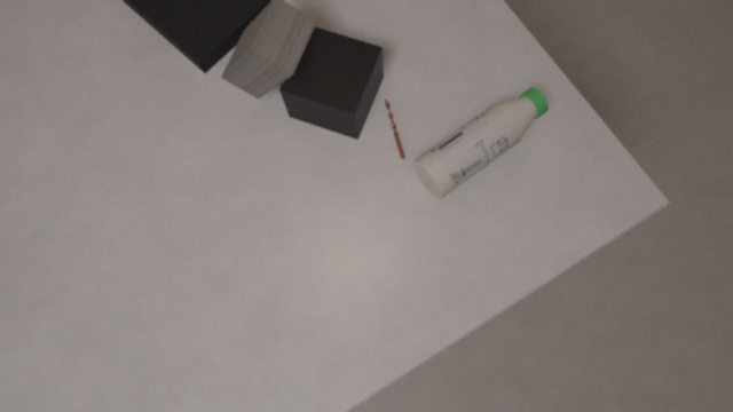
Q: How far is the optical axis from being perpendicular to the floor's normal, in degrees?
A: 73
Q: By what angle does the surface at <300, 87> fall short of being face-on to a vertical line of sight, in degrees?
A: 0
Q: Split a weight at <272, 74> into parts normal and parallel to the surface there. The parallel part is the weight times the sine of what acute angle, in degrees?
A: 90
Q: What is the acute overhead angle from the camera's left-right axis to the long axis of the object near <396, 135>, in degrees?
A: 76
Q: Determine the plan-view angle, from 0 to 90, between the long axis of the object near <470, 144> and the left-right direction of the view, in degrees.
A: 36
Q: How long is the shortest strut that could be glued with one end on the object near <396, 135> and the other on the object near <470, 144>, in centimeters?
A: 1.9
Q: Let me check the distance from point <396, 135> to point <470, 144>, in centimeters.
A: 8.7
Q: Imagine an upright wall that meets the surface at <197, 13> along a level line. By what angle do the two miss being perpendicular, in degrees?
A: 0
